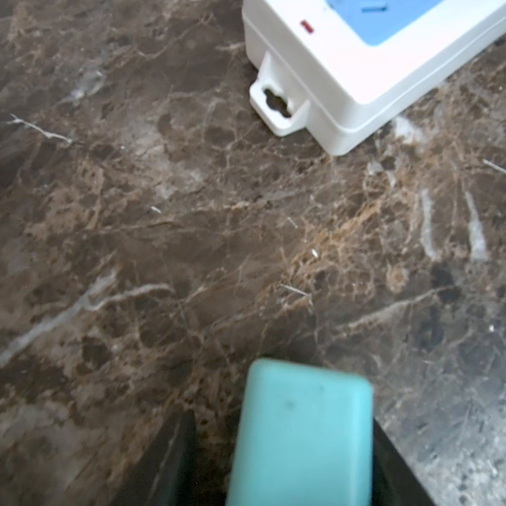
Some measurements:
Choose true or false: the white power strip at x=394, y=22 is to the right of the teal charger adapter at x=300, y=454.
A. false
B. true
B

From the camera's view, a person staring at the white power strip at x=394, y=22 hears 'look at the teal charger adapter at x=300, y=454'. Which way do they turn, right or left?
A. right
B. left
B

